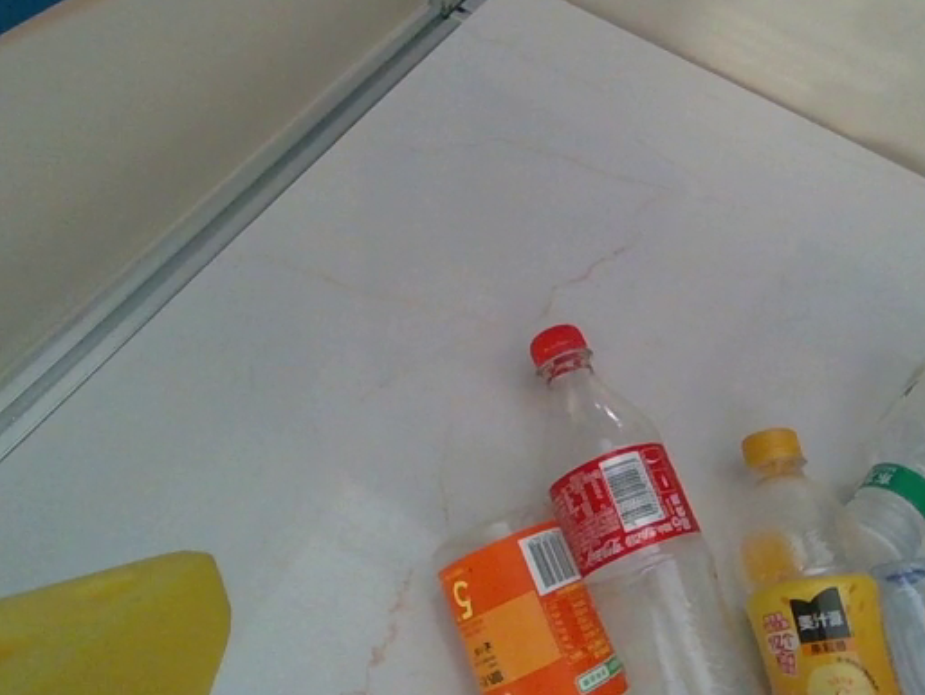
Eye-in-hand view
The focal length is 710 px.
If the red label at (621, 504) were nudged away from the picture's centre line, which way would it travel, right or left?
right

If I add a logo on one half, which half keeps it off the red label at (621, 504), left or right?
left

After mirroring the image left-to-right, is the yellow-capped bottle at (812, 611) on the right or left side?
left

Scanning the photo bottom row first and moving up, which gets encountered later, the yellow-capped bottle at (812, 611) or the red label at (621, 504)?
the red label

